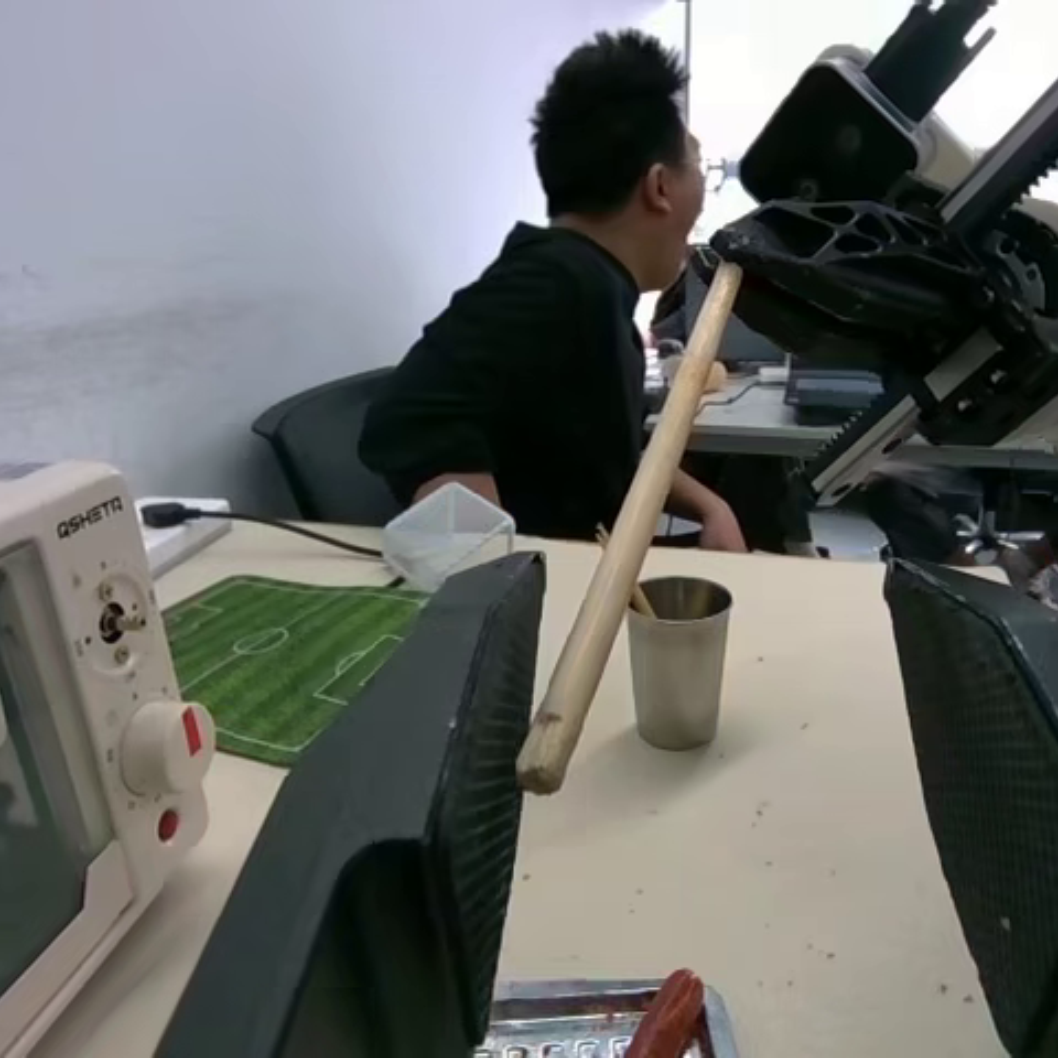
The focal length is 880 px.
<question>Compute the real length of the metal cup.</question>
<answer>About 0.099 meters.</answer>
